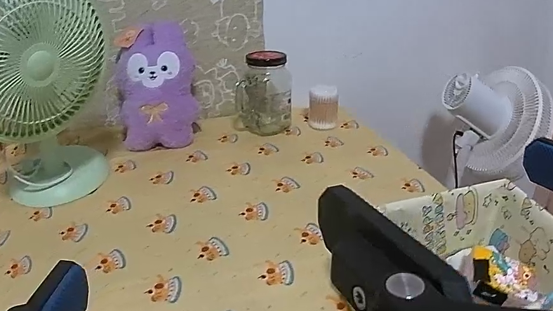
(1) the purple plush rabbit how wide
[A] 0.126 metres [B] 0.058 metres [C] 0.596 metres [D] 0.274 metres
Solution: [A]
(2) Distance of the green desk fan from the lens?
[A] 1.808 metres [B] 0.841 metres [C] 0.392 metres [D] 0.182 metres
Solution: [C]
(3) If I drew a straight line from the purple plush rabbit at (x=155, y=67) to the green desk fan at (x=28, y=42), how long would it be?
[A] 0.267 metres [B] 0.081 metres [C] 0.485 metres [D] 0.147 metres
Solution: [A]
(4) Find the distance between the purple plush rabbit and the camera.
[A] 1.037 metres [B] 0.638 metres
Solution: [B]
